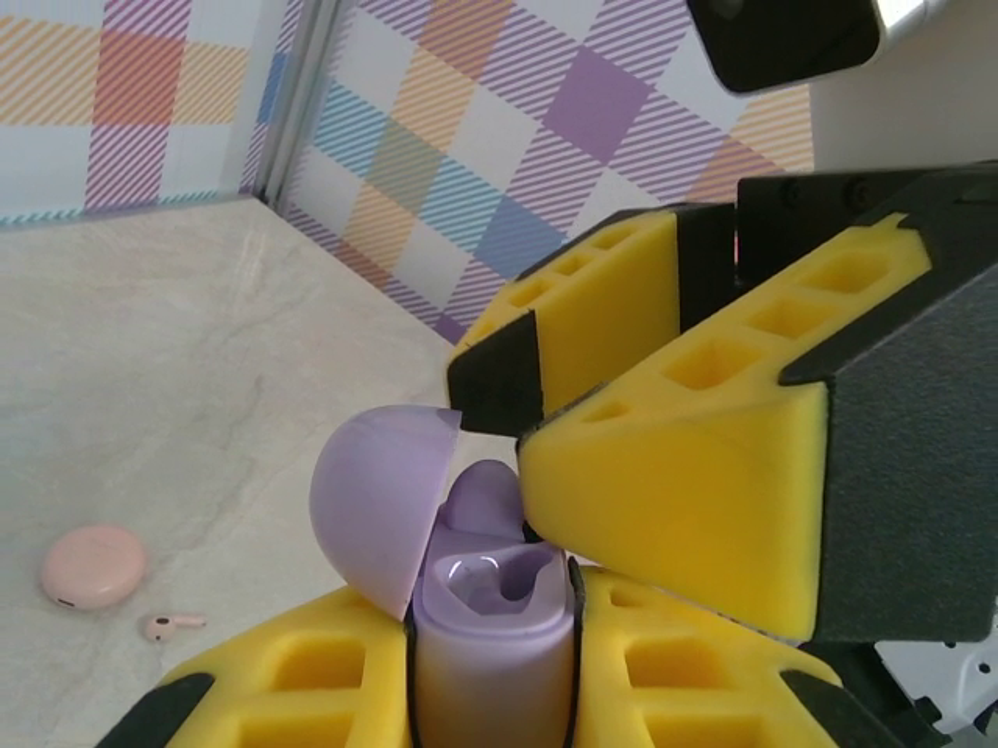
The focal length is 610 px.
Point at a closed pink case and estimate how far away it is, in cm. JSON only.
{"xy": [92, 564], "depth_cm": 33.5}
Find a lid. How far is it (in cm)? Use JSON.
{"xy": [375, 497], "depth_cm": 6.9}
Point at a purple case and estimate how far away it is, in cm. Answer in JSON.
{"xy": [484, 624], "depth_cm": 6.7}
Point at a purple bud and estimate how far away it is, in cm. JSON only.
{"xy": [481, 491], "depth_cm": 9.2}
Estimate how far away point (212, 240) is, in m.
0.663
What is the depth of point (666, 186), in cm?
64.4
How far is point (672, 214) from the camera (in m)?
0.130
